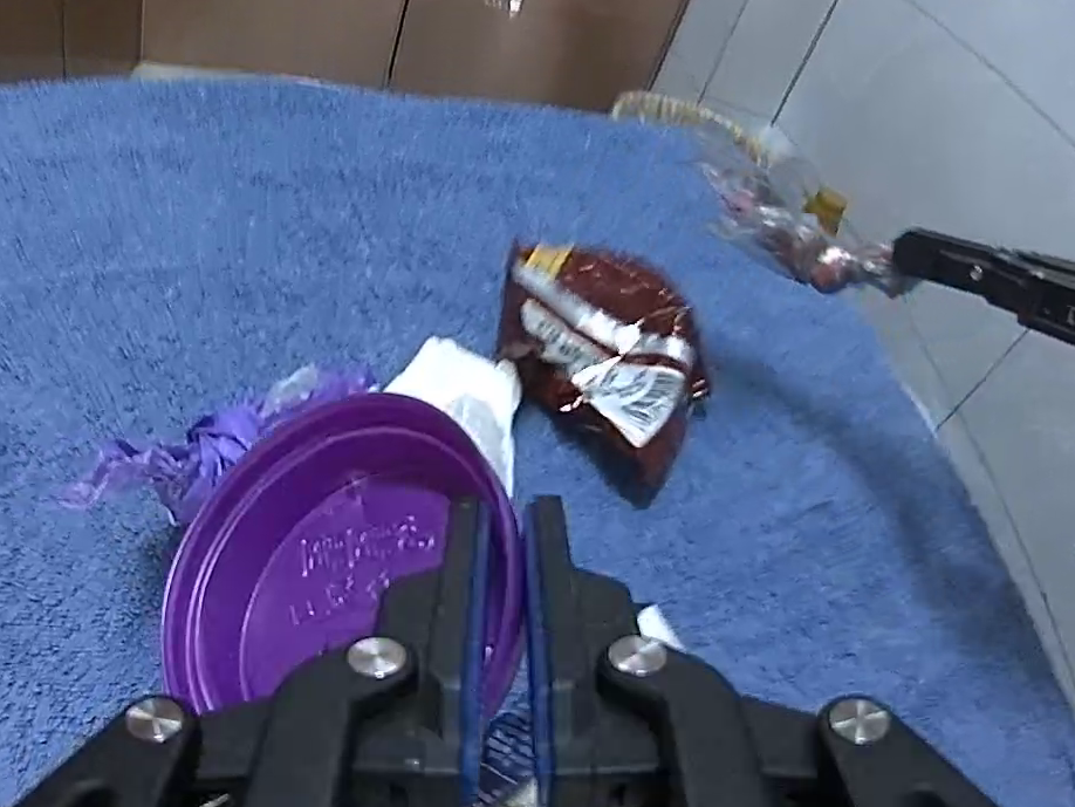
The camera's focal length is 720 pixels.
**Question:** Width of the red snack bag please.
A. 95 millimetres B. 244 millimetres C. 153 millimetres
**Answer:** A

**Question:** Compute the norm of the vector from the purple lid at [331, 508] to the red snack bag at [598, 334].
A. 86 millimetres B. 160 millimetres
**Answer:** B

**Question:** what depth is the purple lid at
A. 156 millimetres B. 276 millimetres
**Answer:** A

